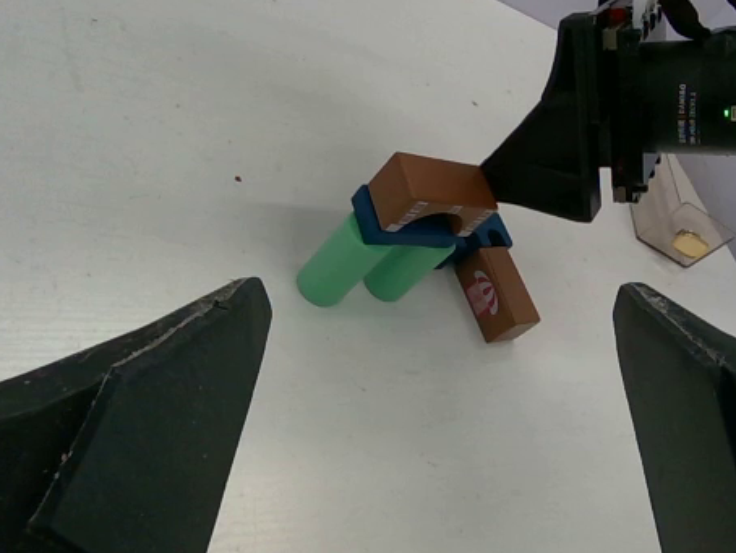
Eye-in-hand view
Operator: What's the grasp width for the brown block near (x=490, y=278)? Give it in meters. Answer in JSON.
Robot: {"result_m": 0.039}
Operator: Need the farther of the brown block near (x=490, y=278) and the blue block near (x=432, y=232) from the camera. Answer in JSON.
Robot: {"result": "brown block"}
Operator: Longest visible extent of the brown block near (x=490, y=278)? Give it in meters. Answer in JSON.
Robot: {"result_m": 0.064}
